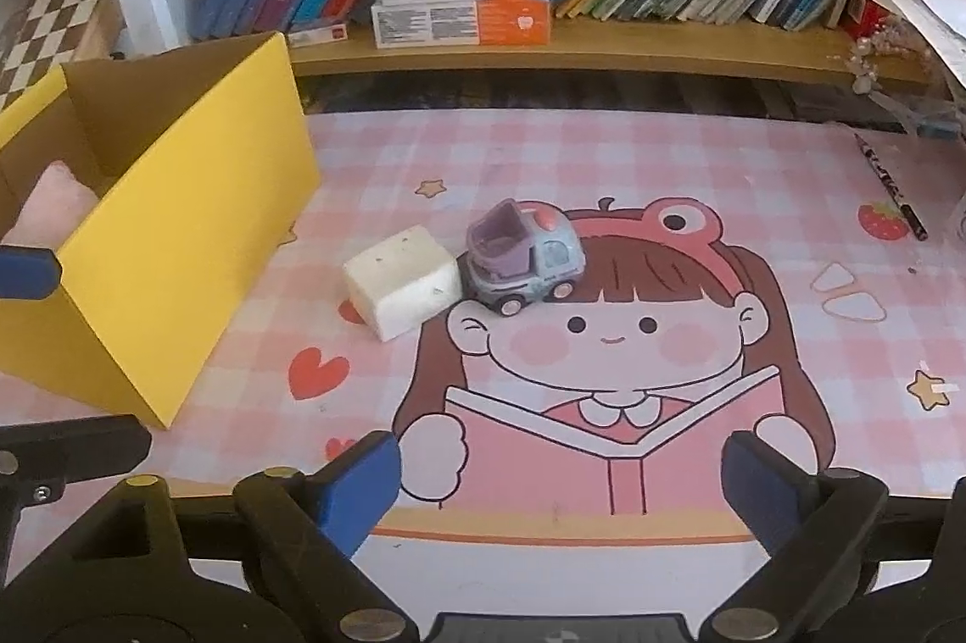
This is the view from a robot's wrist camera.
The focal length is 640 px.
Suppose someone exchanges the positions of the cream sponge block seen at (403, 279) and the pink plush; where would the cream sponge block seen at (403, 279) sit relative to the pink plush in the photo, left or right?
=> Left
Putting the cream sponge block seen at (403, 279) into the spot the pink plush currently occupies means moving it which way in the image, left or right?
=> Left
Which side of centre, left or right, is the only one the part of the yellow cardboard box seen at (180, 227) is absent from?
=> Right
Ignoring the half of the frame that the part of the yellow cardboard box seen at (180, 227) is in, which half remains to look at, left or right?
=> Right
